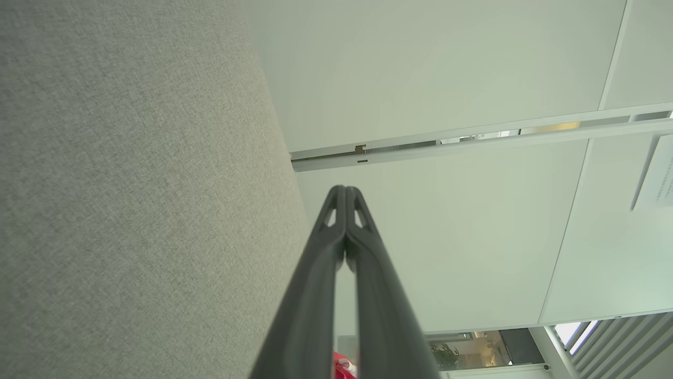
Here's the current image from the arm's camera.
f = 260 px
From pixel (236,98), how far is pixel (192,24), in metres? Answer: about 0.081 metres
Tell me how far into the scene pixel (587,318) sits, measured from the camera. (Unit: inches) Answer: about 47.8 inches
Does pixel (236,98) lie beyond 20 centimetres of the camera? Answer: yes
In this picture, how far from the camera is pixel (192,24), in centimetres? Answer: about 22.9 centimetres
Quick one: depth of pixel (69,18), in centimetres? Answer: about 12.7 centimetres
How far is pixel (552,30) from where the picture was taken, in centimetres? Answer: about 63.5 centimetres
